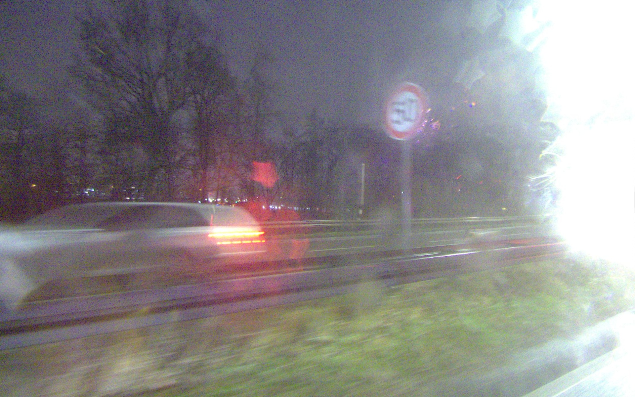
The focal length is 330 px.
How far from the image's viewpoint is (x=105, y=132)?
23829 millimetres

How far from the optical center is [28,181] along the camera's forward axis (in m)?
22.8

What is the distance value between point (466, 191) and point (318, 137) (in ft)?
76.0

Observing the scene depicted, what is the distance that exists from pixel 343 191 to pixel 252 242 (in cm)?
1312

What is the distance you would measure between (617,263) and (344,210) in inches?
480

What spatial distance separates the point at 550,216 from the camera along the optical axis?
109 feet

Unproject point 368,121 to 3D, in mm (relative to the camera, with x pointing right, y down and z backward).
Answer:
(698, -1094, -4659)

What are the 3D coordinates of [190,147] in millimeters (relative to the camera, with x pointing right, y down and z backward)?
(-9748, -3887, -24495)

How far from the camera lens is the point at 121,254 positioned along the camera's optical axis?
5.06 meters

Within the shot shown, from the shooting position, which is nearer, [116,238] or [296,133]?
[116,238]

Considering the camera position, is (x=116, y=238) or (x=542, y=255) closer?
(x=116, y=238)

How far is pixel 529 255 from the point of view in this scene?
579 centimetres

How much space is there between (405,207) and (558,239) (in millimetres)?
19942

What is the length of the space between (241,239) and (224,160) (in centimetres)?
1552

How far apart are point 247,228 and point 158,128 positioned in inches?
972

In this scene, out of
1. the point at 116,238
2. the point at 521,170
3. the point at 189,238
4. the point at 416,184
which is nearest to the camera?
the point at 116,238

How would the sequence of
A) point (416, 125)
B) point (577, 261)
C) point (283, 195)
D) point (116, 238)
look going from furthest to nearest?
point (283, 195) → point (577, 261) → point (116, 238) → point (416, 125)

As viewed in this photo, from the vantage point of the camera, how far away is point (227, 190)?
20053mm

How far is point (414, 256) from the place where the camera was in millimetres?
5192

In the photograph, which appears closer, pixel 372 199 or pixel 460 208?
pixel 372 199

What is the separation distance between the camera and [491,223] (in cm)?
2413

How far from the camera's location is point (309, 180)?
19959 mm

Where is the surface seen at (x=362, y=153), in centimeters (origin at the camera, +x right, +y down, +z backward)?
(590, -621, -4457)
